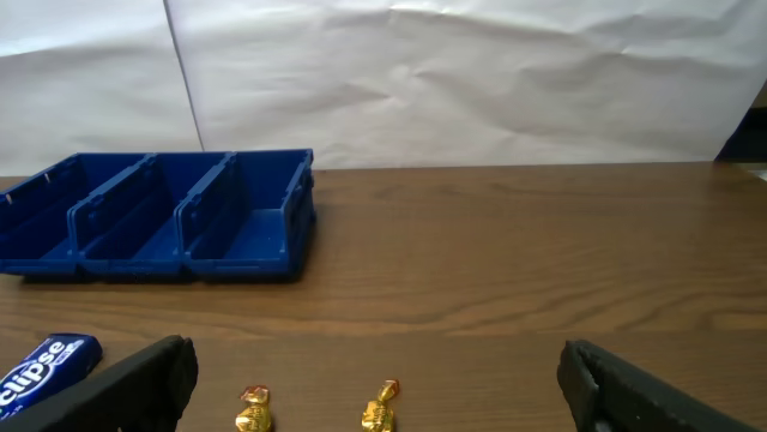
To aim the arm at the blue wrapper, jog it twenty-three centimetres to the left and fifteen centimetres down.
In this image, the blue three-compartment tray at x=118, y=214 sits on the gripper's left.
Looking down the gripper's axis, the fingertips are behind the blue three-compartment tray by twenty-eight centimetres.
Counting only the direction the gripper points, the blue wrapper is ahead of the jaw tips by twelve centimetres.
